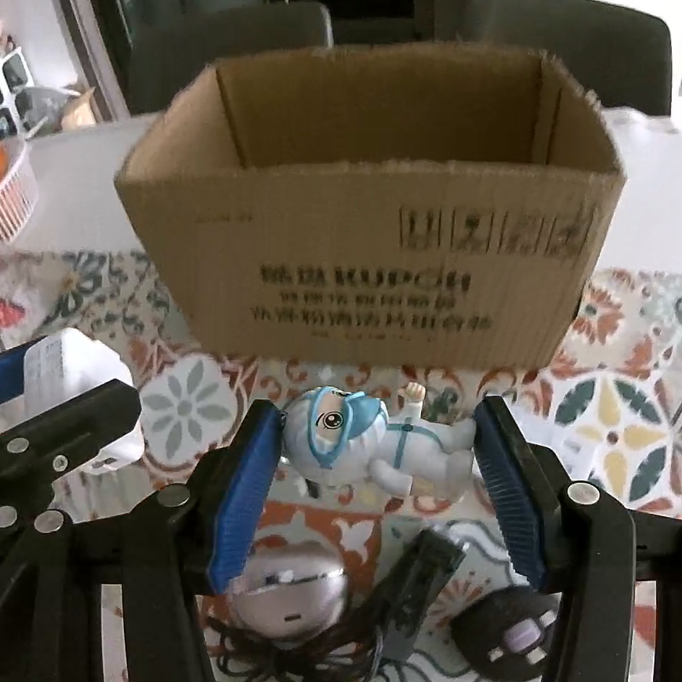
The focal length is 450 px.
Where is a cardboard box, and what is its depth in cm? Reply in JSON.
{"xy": [414, 201], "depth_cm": 17.2}
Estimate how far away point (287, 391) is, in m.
0.280
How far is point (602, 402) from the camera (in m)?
0.254
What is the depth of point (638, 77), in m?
0.583
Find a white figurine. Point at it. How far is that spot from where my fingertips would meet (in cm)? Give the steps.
Where the fingertips would meet: at (379, 417), depth ≈ 12.9 cm
White figurine: at (342, 437), depth ≈ 10.5 cm
Forward = object depth - fingertip depth = 10.5 - 12.9 = -2.4 cm
Right of the fingertips ≈ -0.9 cm
Down from the fingertips ≈ -0.2 cm
Total distance = √(forward² + right² + down²) = √((-2.4)² + (-0.9)² + (-0.2)²) = 2.6 cm
